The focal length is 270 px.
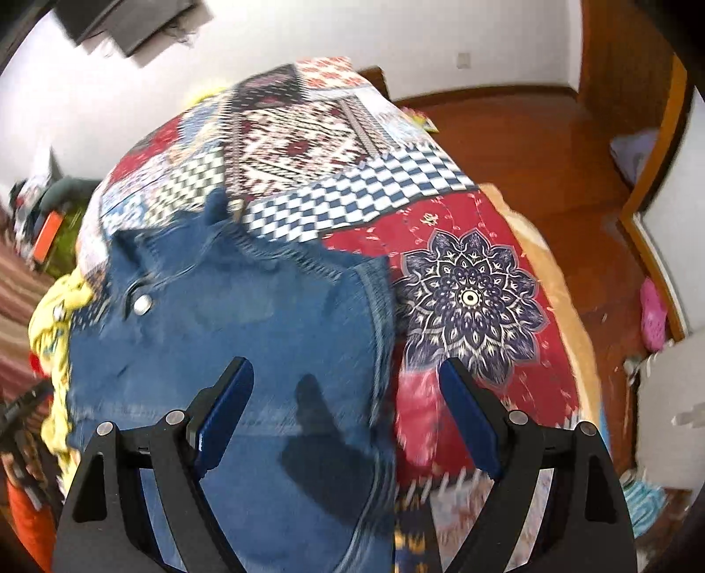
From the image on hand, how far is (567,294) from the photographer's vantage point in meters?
0.180

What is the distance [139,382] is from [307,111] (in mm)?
451

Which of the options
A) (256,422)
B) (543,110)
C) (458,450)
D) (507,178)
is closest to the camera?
(458,450)

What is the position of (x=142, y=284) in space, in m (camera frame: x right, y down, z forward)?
(-0.212, -0.008, 0.230)

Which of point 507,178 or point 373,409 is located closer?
point 373,409

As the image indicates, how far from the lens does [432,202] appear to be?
8.60 inches

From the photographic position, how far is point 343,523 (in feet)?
0.367

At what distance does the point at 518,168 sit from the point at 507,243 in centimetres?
96.2

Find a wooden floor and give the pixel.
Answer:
(528, 146)

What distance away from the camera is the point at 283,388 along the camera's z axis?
15.9 cm

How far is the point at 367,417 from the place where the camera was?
0.137 meters

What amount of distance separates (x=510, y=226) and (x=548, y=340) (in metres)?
0.100

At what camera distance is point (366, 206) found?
9.88 inches

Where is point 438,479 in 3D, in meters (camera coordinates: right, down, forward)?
(0.053, 0.105, 0.119)

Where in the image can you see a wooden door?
[625, 57]

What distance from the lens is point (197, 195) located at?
325mm

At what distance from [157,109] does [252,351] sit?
1.440 m

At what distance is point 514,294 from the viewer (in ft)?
0.531

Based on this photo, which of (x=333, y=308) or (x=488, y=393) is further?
(x=333, y=308)
